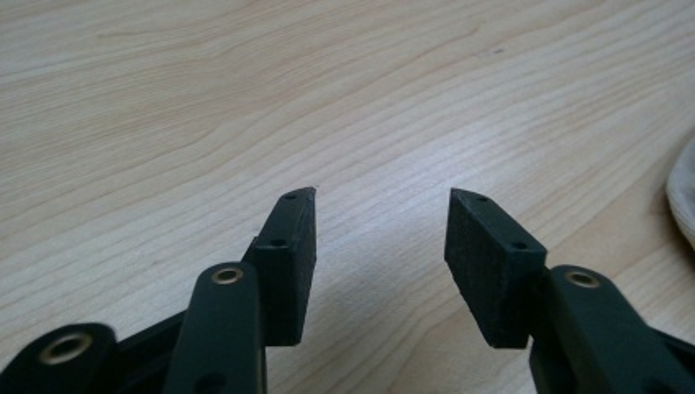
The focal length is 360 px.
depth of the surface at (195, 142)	0.159 m
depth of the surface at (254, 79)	0.180 m
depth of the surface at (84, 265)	0.129 m
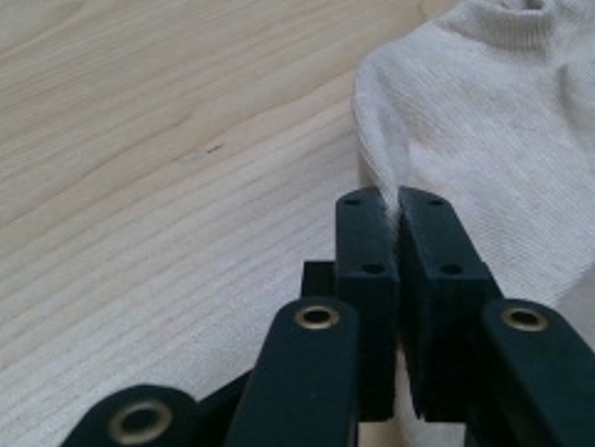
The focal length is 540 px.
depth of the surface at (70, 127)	0.207 m
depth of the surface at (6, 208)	0.185 m
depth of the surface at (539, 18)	0.160 m
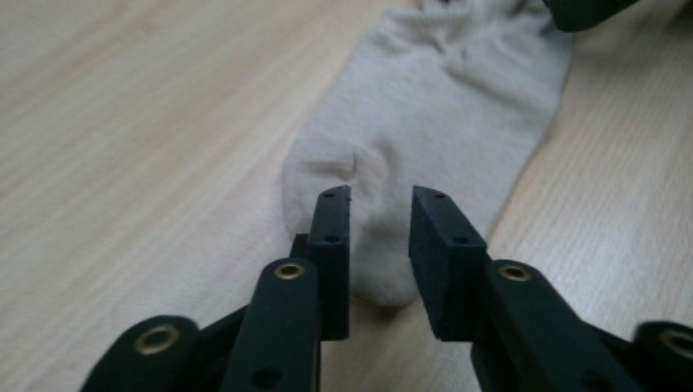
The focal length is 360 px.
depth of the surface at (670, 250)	0.120 m
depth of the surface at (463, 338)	0.077 m
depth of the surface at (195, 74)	0.155 m
